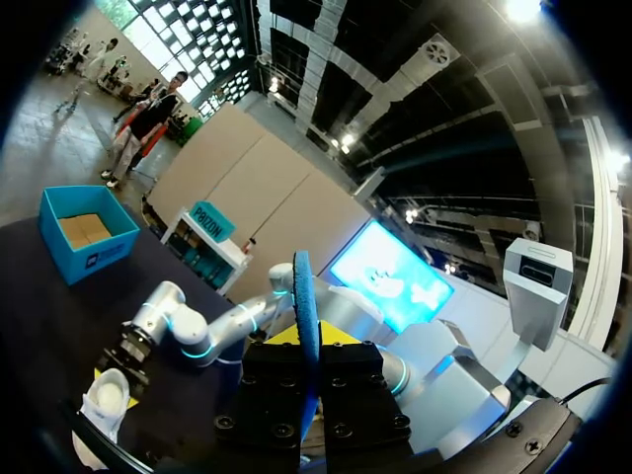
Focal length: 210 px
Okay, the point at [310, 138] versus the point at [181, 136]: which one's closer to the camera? The closer one is the point at [181, 136].
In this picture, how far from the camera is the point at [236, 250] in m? I'd estimate 1.93 metres.
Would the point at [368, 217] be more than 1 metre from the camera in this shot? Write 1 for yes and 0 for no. 1
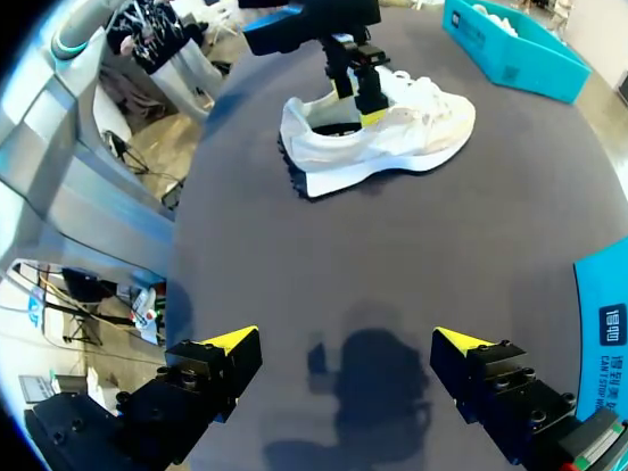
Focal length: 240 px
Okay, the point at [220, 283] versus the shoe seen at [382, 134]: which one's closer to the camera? The closer one is the shoe seen at [382, 134].
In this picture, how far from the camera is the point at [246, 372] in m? I'd estimate 0.09 metres.
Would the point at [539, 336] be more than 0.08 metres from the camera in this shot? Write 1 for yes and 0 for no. 1
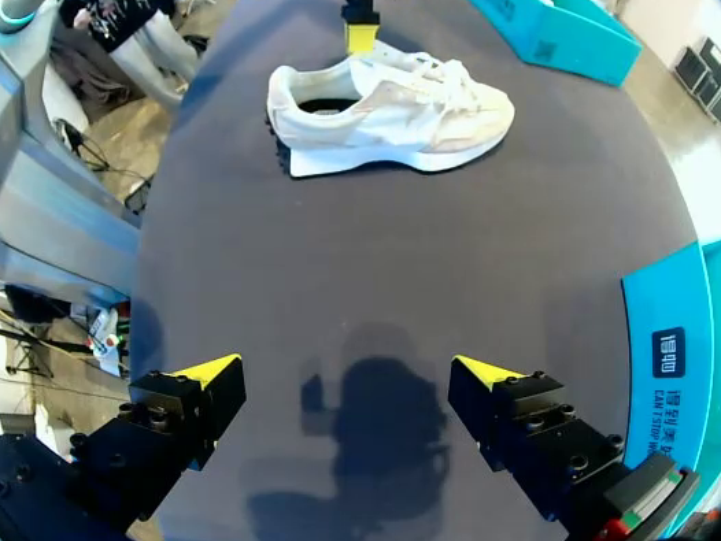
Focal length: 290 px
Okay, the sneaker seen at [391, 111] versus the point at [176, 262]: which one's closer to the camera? The closer one is the sneaker seen at [391, 111].
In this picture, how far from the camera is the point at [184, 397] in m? I'd estimate 0.06 metres.
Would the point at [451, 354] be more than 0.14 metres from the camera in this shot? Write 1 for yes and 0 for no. 1
